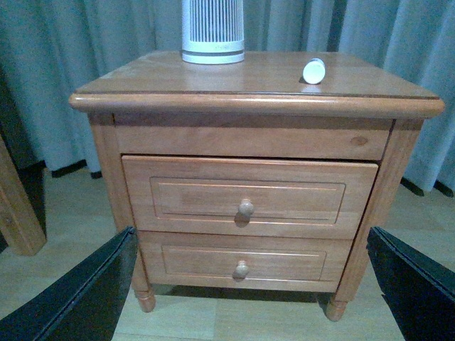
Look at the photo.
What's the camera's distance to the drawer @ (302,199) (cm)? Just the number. 44
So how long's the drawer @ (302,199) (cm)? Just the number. 37
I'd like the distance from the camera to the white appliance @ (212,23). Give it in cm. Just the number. 51
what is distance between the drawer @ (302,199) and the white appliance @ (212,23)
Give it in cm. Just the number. 35
